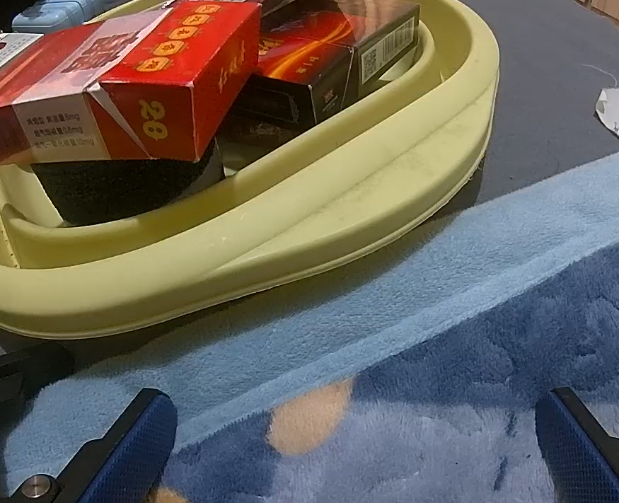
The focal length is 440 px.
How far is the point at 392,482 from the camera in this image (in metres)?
0.094

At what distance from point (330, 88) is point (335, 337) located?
3.44 inches

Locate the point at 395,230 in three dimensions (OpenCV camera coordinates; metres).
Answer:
(0.023, -0.005, 0.114)

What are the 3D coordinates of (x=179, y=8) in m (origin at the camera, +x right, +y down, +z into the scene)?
(-0.044, -0.079, 0.123)

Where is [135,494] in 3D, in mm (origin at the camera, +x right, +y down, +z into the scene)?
(-43, 57, 87)

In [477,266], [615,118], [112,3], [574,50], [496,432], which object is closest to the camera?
[496,432]

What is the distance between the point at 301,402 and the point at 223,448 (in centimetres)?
2.4

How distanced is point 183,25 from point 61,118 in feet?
0.143

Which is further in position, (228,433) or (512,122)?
(512,122)

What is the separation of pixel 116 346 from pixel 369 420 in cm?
8.2

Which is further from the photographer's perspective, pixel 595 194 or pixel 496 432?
pixel 595 194

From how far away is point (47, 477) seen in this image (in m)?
0.071

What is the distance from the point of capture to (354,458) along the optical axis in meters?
0.099

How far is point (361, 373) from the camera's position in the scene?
0.113 metres

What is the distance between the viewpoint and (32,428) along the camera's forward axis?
11.0 cm

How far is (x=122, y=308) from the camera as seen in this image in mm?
102

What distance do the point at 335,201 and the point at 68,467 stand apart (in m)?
0.091

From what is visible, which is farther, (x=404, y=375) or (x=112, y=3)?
(x=112, y=3)

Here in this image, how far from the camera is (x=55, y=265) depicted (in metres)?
0.128

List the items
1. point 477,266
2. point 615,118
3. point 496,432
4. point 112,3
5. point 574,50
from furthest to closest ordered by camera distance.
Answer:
point 112,3 > point 574,50 > point 615,118 > point 477,266 > point 496,432

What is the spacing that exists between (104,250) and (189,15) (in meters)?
0.075

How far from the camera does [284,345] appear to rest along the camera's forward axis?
0.120m

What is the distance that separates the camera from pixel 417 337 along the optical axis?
0.117 m
